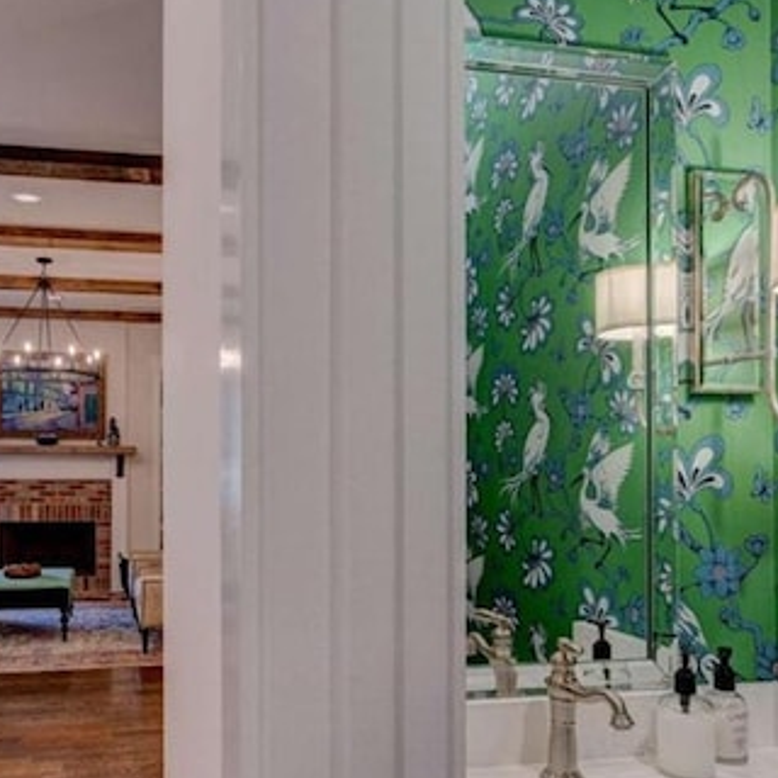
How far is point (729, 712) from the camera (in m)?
1.490
